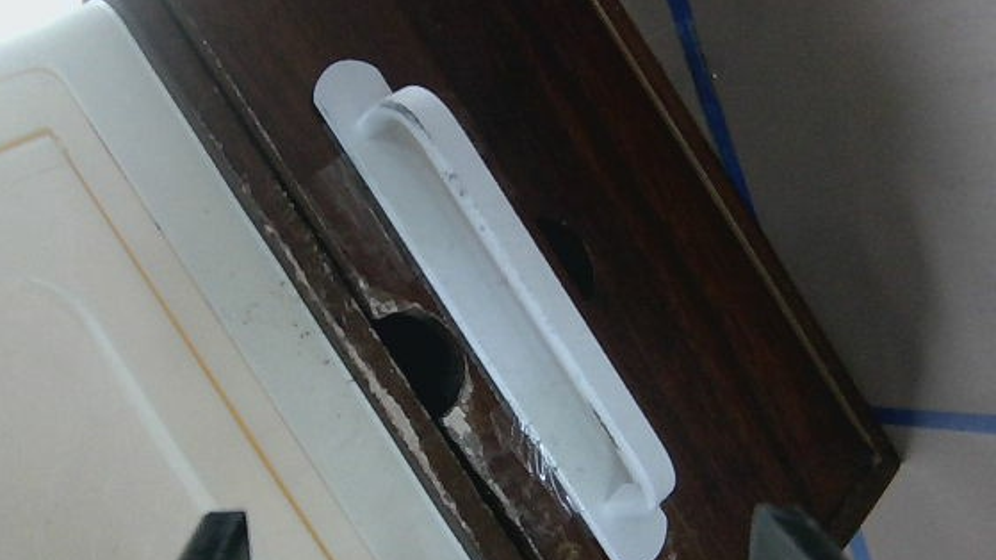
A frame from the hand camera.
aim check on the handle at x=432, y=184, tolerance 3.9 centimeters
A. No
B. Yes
A. No
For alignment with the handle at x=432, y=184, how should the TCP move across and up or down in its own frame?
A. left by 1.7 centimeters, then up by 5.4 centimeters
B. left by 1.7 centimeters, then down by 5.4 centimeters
A. left by 1.7 centimeters, then up by 5.4 centimeters
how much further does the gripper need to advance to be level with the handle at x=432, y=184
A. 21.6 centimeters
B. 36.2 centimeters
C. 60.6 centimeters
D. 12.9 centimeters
D. 12.9 centimeters
